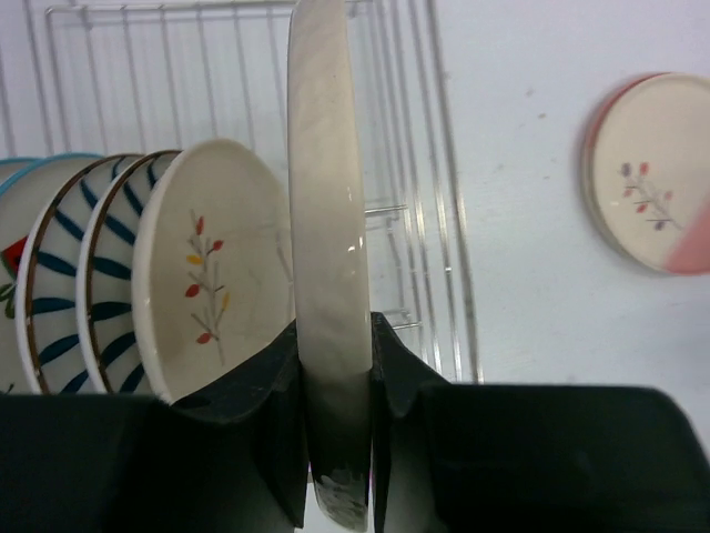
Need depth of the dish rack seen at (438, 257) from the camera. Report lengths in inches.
16.7 in

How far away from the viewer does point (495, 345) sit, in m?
0.436 m

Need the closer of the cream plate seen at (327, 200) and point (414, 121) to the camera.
The cream plate seen at (327, 200)

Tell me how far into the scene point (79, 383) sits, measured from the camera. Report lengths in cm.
21.8 cm

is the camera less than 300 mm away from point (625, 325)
No

